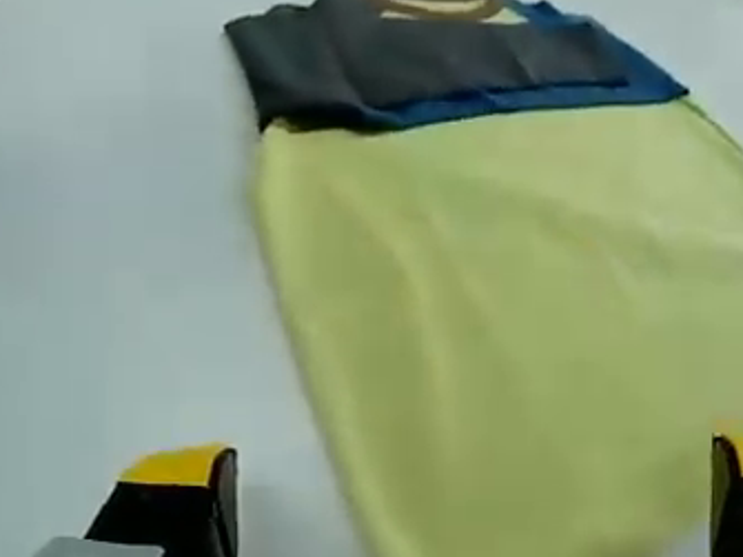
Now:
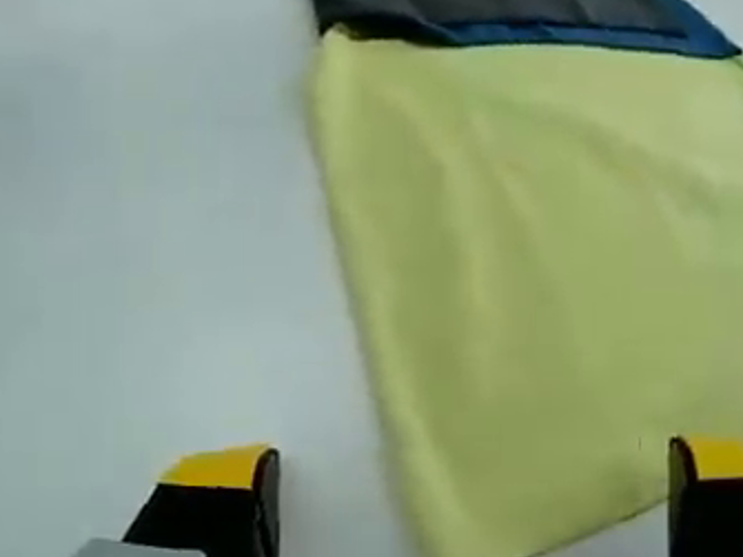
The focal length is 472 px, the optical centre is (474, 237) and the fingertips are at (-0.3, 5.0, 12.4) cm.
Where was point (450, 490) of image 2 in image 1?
out of view
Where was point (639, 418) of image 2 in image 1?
[613, 488]
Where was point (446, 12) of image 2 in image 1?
[386, 92]
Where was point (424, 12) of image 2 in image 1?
[363, 94]
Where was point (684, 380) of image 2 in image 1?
[653, 443]
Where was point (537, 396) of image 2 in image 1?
[507, 484]
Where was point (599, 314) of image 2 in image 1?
[563, 395]
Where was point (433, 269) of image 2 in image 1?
[393, 374]
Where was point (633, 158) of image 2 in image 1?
[585, 226]
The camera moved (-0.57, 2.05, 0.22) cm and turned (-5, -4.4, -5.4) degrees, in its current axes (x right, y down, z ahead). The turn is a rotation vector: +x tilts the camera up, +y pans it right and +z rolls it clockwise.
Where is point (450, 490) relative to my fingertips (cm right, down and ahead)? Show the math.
In image 1: out of view, so can't triangulate
Estimated depth ≈ 12.6 cm
Right of the camera ≈ -0.7 cm
Down from the camera ≈ 7.5 cm
From the fingertips = (right, down, depth) − fingertips = (-0.7, 7.5, 12.6) − (-0.3, 5.0, 12.4) = (-0.4, 2.5, 0.2) cm
Would the fingertips close on that exact spot? no
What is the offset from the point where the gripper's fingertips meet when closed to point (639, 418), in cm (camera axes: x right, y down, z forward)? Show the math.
In image 1: (613, 488)
Lens distortion: too large to triangulate
Estimated depth ≈ 15.1 cm
Right of the camera ≈ 5.9 cm
Down from the camera ≈ 6.4 cm
From the fingertips = (right, down, depth) − fingertips = (5.9, 6.4, 15.1) − (-0.3, 5.0, 12.4) = (6.2, 1.4, 2.7) cm
Would the fingertips close on that exact spot? no
